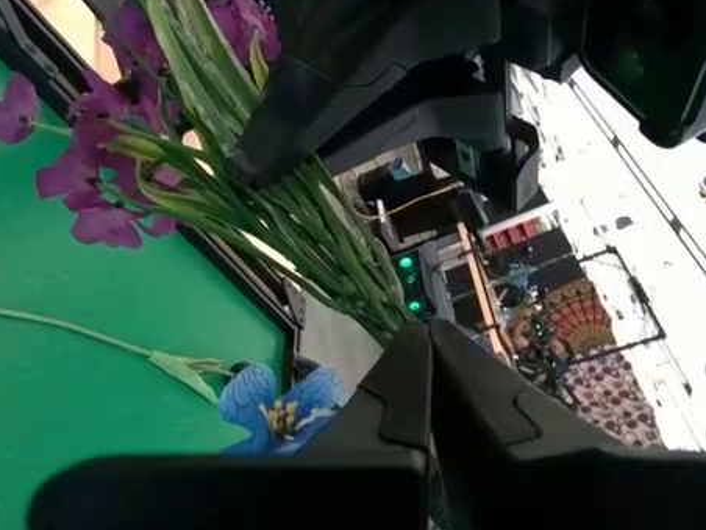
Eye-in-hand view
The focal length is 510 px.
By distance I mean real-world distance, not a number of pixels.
The direct distance between pixel (302, 138) and pixel (449, 265) works out to 3.9 metres.
Straight-line distance, pixel (623, 372) to pixel (2, 258): 4.5 metres.
distance from pixel (638, 313) to pixel (110, 275) is roughly 4.0 metres
The distance from the camera to pixel (488, 260) is 4.0 metres.
Between pixel (110, 275) and pixel (2, 258), the greater distance from the camera belongs to pixel (110, 275).
Pixel (623, 372) lies at roughly 4.0 metres from the camera.
In this image, the depth of pixel (638, 313) is roughly 3.7 metres.
